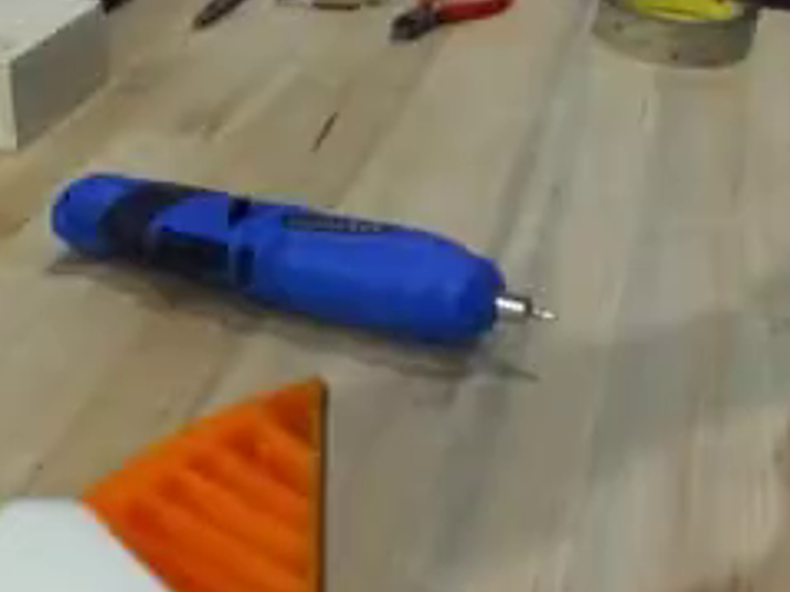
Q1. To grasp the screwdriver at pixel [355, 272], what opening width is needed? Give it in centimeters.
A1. 4.4 cm

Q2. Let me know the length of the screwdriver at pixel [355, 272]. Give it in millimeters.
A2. 228 mm

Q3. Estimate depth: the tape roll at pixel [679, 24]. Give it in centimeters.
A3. 79.1 cm

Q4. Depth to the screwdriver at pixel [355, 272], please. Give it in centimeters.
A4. 49.0 cm

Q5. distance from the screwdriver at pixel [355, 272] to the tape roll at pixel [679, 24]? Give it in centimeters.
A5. 41.8 cm

